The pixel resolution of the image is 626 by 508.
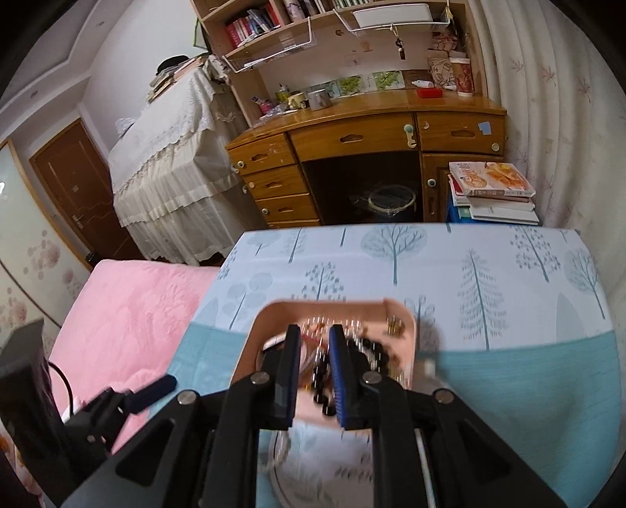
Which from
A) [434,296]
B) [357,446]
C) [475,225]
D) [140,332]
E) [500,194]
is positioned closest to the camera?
[357,446]

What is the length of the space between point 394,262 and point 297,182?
0.83 m

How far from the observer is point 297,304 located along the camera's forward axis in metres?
0.27

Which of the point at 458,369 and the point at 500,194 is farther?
the point at 500,194

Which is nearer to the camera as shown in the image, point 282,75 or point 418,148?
point 418,148

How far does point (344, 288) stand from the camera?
313 mm

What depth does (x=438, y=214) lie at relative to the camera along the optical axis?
90.6 centimetres

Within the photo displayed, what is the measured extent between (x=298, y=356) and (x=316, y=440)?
0.17 meters

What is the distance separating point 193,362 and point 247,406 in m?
0.31

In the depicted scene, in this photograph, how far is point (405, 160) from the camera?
101.8cm

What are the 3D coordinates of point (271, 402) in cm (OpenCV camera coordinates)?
(-1.4, 4.5, 7.0)

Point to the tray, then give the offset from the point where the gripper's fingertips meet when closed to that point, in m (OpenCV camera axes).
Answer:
(403,317), offset (0.089, 0.012, 0.095)

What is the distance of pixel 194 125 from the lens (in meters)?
0.94

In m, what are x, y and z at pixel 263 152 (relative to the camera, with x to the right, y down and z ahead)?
(-0.221, -0.513, 0.943)

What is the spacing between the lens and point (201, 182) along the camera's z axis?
1059mm

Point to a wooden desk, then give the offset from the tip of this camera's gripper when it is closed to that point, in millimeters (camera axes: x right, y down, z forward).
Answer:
[352,137], offset (142, -525, 653)

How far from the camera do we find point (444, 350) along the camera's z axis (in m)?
0.21

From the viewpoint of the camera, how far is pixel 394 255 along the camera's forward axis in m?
0.32

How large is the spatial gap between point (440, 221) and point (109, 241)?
11.254 ft
